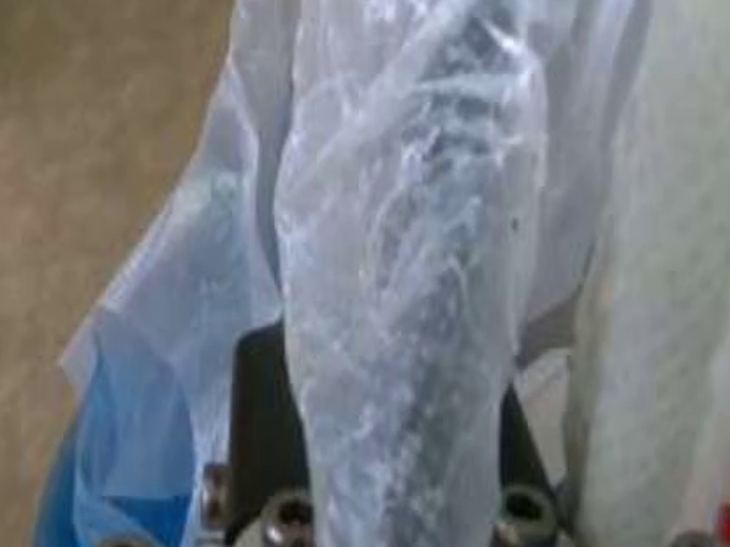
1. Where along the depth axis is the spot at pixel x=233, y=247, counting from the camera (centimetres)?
15.5 centimetres
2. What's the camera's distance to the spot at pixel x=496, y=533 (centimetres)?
10.4 centimetres
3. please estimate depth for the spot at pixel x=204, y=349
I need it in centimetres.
15.6 centimetres
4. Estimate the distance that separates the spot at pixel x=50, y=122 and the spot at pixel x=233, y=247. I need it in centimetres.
31.4 centimetres
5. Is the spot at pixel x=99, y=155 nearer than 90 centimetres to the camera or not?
yep
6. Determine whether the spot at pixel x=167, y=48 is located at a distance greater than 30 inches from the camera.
nope
